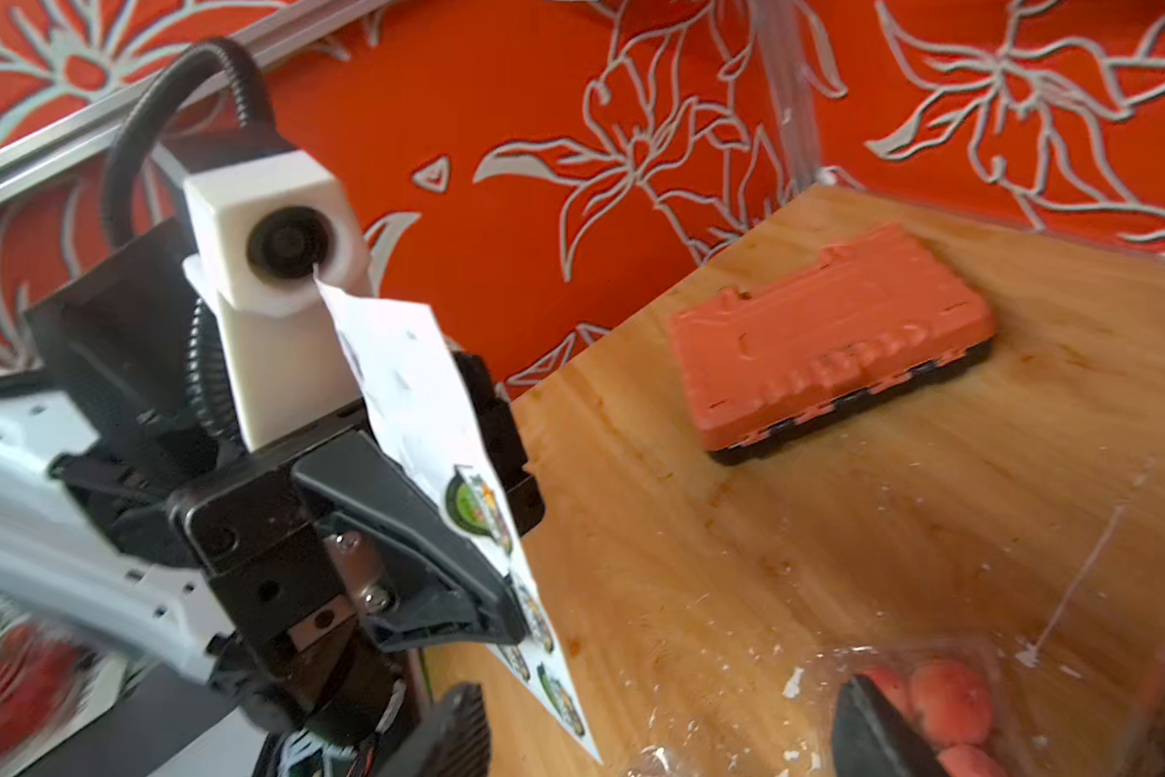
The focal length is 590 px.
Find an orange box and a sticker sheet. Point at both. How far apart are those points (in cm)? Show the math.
Orange box: pixel (788, 354), depth: about 53.3 cm
Sticker sheet: pixel (422, 420), depth: about 14.7 cm
Gap in the image plane: about 17.7 cm
Depth gap = 53.3 - 14.7 = 38.6 cm
Straight-line distance = sqrt(gap in the image plane^2 + depth gap^2) = sqrt(17.7^2 + 38.6^2) = 42.5 cm
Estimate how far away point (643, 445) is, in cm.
60.6
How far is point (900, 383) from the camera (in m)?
0.509
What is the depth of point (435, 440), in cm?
14.5
